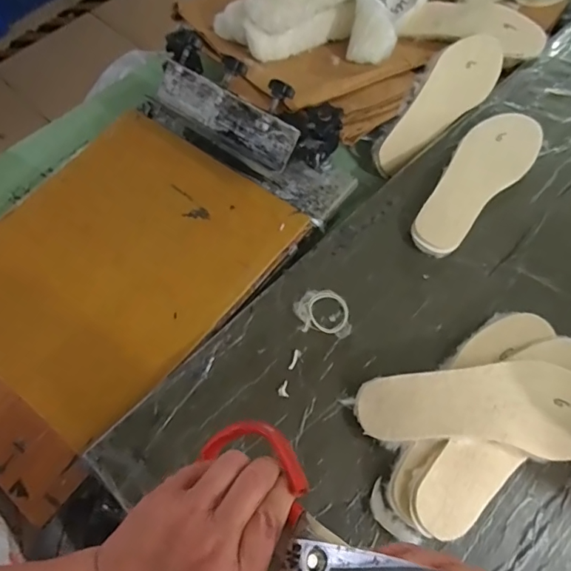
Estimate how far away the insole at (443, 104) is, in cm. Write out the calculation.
Edge pixels: (372, 149), (500, 44)
Real size ≈ 25.0 cm
Size in the image = √((500 − 372)² + (149 − 44)²) = 166 px
Focal length ≈ 470 px
Depth = focal length × real size ÷ size in the image = 470 × 25.0 ÷ 166 = 70.8 cm
